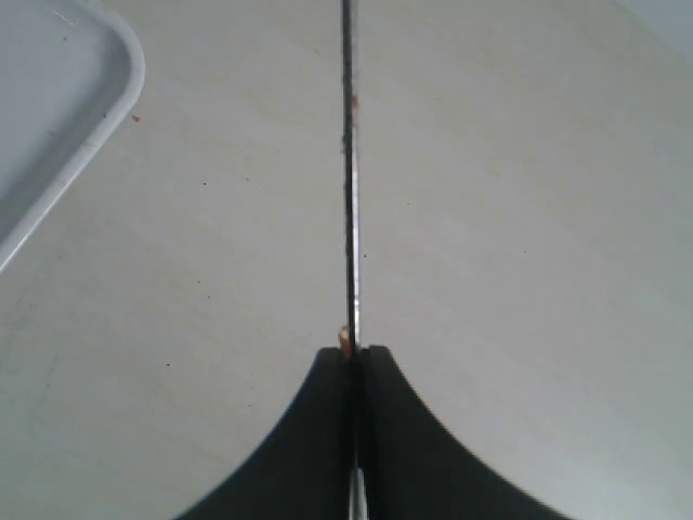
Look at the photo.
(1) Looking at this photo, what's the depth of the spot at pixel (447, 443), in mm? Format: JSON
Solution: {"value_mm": 78}
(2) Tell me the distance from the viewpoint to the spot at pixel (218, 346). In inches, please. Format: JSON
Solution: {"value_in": 10.1}
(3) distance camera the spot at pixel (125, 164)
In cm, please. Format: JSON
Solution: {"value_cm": 25.3}
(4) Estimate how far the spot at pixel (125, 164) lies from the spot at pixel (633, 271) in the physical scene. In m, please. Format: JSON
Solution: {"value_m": 0.311}
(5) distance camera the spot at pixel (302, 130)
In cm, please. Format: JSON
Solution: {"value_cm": 28.6}
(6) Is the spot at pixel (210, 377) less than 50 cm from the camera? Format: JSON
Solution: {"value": true}
